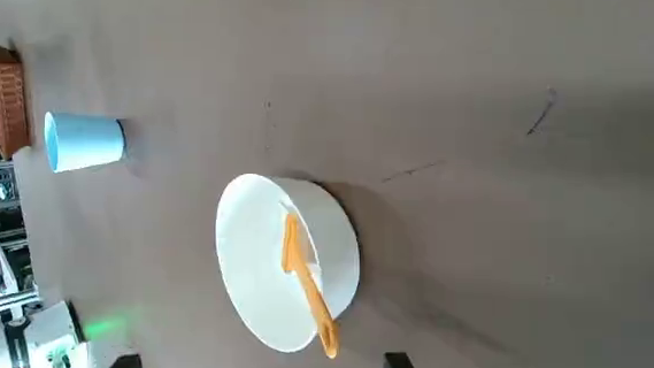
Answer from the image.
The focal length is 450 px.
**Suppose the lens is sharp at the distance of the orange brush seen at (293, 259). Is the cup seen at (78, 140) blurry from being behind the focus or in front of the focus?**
behind the focus

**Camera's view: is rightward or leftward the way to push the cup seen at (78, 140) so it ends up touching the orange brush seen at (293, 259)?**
rightward

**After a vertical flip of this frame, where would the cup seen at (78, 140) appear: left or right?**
left

